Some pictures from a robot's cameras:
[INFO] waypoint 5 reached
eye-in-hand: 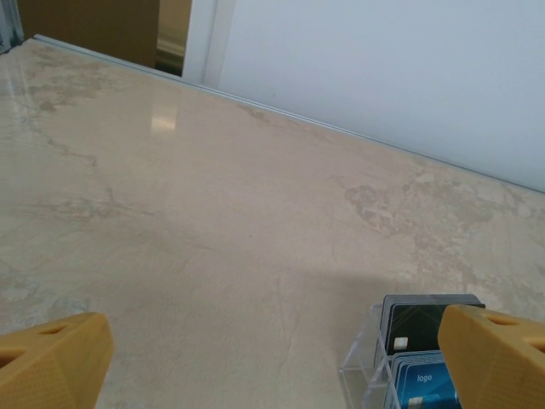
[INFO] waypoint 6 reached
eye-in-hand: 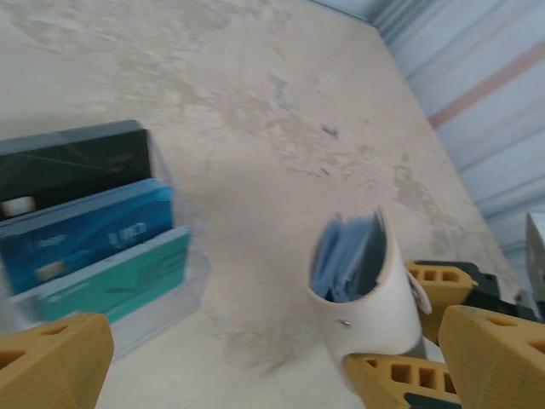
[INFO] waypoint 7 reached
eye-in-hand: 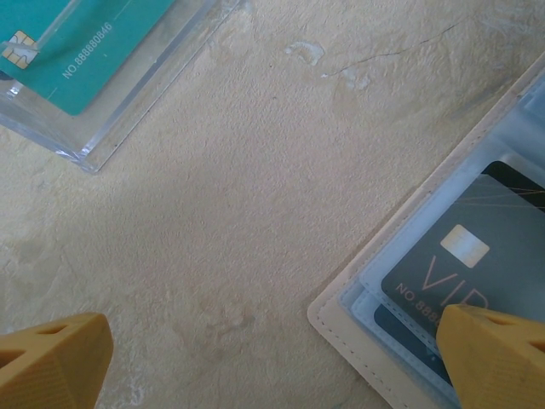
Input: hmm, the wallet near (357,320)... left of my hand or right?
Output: Right.
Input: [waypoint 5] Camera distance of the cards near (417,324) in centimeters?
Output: 23.1cm.
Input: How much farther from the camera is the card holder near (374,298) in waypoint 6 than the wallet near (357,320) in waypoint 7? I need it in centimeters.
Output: 3.0cm.
